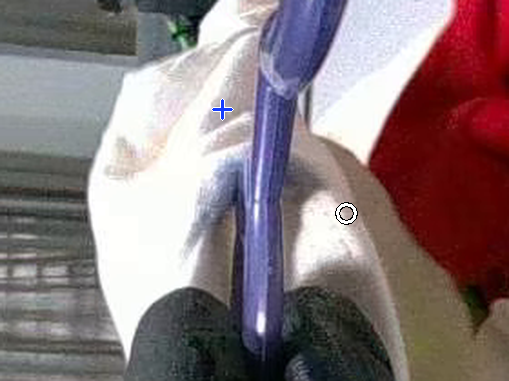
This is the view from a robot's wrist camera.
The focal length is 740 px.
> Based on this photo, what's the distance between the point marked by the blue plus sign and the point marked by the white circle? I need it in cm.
5.5
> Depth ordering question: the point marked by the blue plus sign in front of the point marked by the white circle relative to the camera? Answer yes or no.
No
